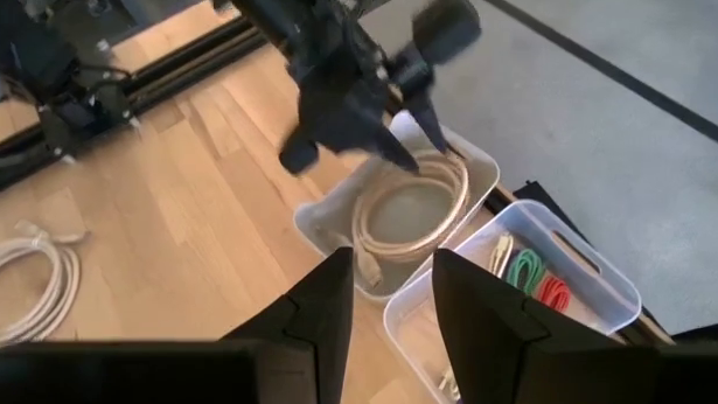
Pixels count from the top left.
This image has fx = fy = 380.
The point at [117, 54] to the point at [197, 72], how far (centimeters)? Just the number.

18.5

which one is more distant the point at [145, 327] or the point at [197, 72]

point at [197, 72]

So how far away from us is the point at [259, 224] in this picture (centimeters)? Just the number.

48.4

